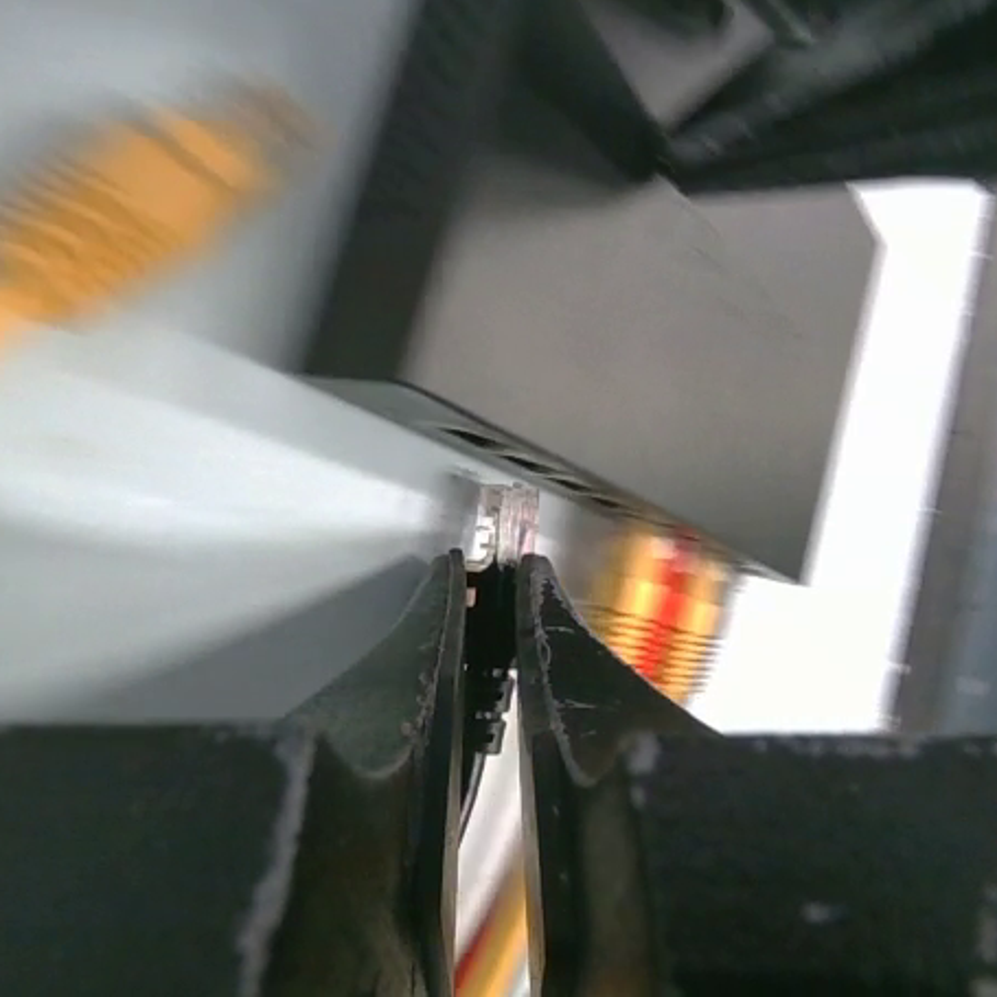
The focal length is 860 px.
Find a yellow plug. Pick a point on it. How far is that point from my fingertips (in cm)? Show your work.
Where the fingertips would meet: at (492, 579), depth: about 14.9 cm
Yellow plug: at (147, 196), depth: about 9.8 cm
Ahead = object depth - fingertip depth = 9.8 - 14.9 = -5.1 cm
Right of the fingertips: about -3.9 cm
Down from the fingertips: about -5.0 cm
Distance = sqrt(ahead^2 + right^2 + down^2) = sqrt((-5.1)^2 + (-3.9)^2 + (-5.0)^2) = 8.1 cm
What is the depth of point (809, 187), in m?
0.141
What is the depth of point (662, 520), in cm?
17.9
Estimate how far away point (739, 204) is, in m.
0.174
